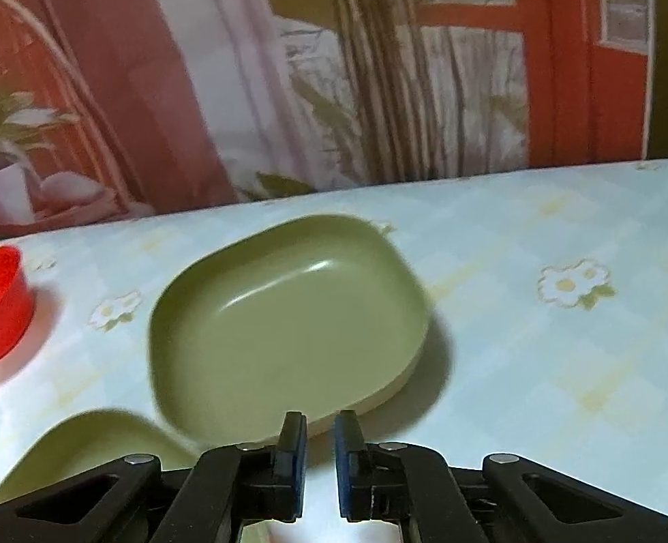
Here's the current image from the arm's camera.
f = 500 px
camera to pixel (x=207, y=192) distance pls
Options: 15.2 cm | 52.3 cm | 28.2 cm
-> 52.3 cm
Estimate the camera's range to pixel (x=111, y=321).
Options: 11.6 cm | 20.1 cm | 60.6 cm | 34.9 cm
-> 34.9 cm
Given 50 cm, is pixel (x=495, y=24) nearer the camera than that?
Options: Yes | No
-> Yes
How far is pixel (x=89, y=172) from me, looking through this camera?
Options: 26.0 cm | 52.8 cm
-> 52.8 cm
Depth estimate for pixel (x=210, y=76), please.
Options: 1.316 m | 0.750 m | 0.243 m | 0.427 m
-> 0.427 m
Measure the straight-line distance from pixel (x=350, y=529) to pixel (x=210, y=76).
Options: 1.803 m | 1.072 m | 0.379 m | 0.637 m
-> 0.379 m
